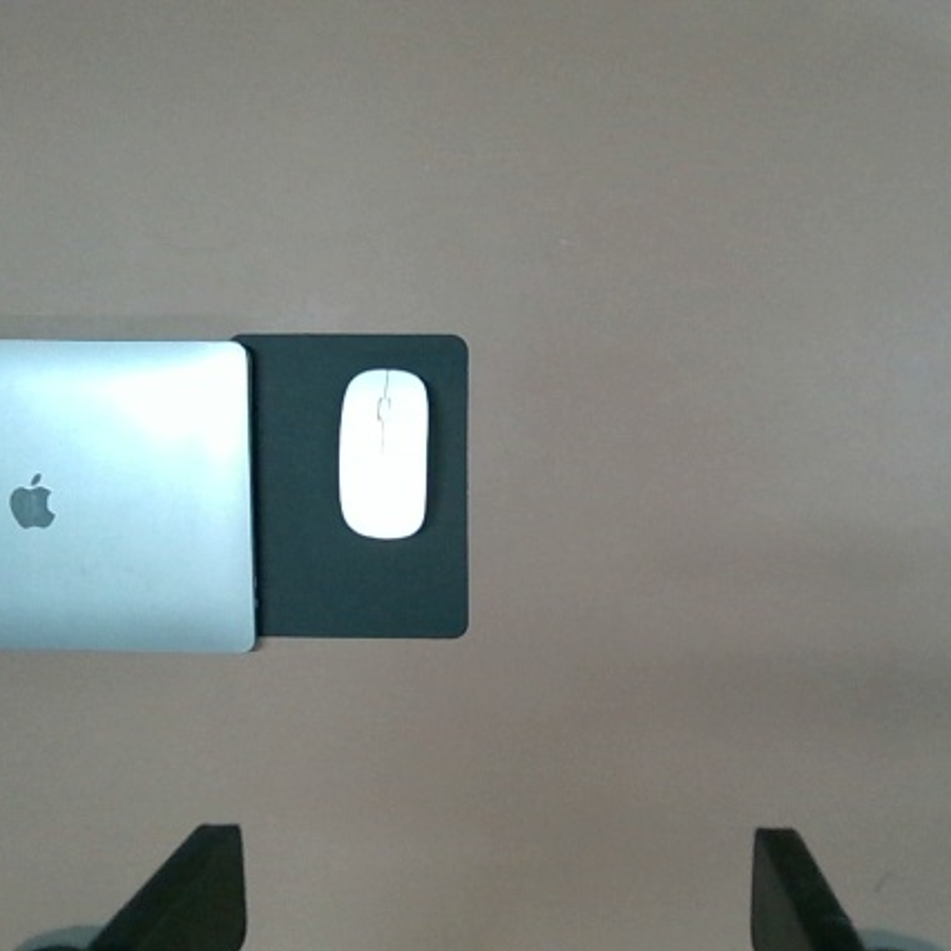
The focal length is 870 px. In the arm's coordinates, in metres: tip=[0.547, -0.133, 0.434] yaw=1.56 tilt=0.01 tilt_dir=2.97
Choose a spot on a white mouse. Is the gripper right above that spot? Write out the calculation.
White mouse: pixel (382, 407)
Where the gripper would land: (537, 586)
Gap right in the picture ≈ -0.099 m
Gap up in the picture ≈ 0.123 m
Picture right, in the arm's axes = (cos(yaw), sin(yaw)) = (cos(1.56), sin(1.56)) = (0.011, 1.000)
Picture up, in the arm's axes = (-sin(yaw), cos(yaw)) = (-1.000, 0.011)
Move = gap right × picture right + gap up × picture up = -0.099 × (0.011, 1.000) + 0.123 × (-1.000, 0.011) = (-0.124, -0.098) m
Goal = tip + move = (0.547, -0.133) + (-0.124, -0.098) = (0.423, -0.231) m
Distance to move = √((-0.124)² + (-0.098)²) = 0.158 m
Lined up (within 0.02 m)? 0.158 ≥ 0.02, so no
